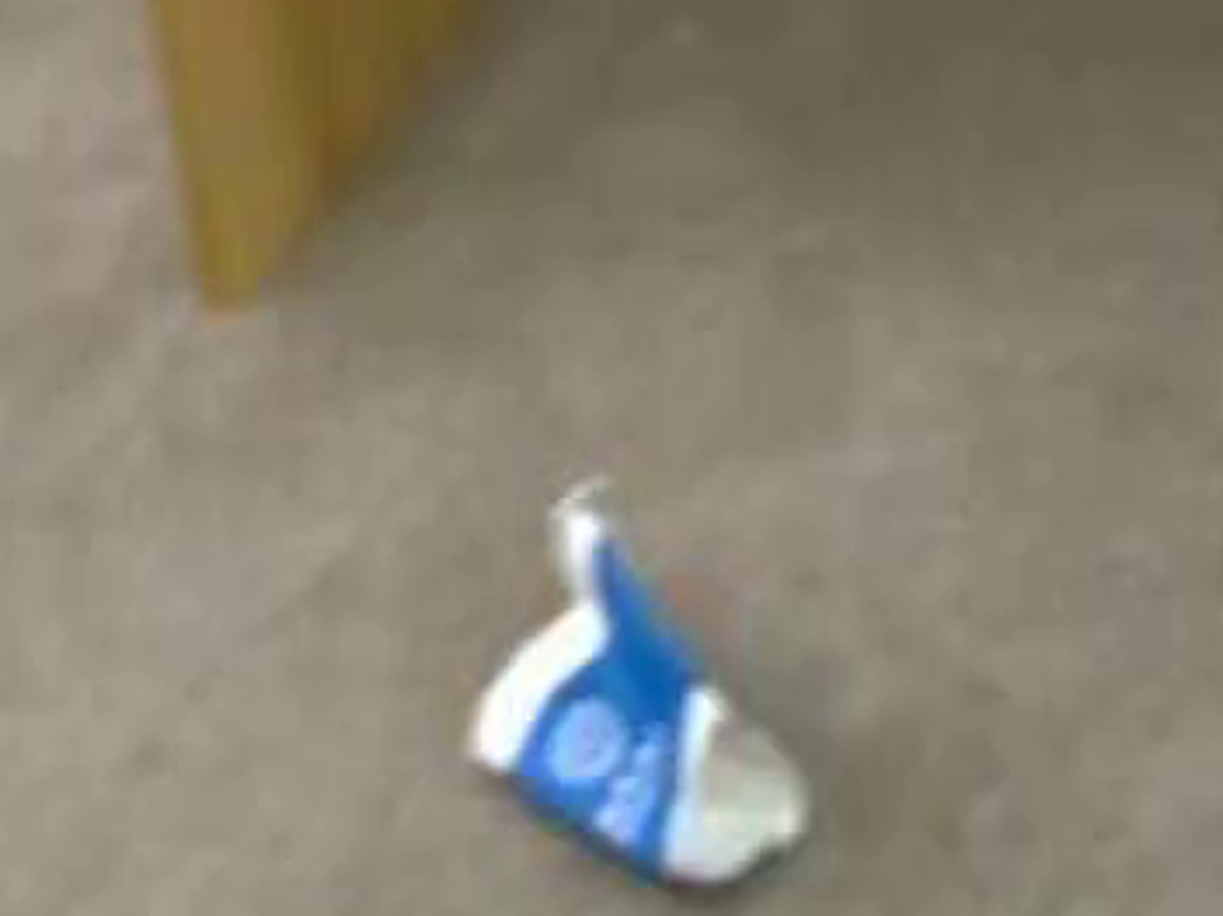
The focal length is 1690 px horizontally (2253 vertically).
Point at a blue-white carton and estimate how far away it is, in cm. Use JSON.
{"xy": [632, 712], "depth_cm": 60.2}
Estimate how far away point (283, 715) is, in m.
0.69
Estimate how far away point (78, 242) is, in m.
1.03
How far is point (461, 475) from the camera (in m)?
0.79
